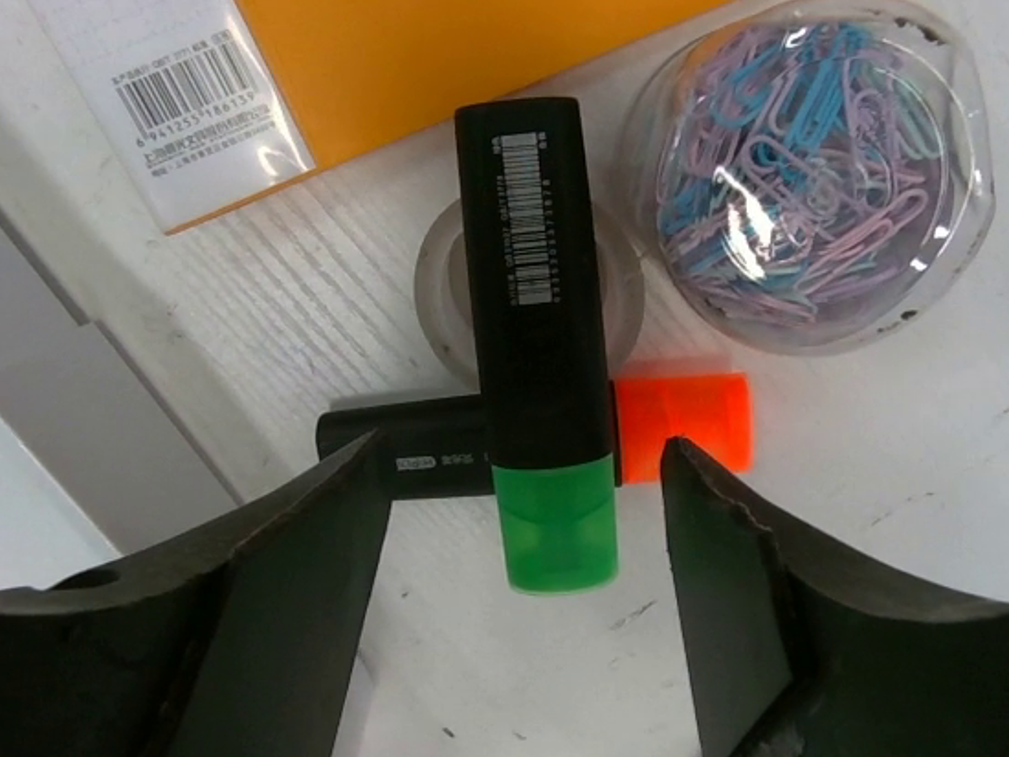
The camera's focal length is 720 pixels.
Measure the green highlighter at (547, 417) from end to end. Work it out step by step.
Physical size ≈ 10.3 cm
Endpoints: (515, 101), (565, 592)
Size in the image = √((565 − 515)² + (592 − 101)²) = 494 px
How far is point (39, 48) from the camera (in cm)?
15.1
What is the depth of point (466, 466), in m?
0.174
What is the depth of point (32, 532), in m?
0.185
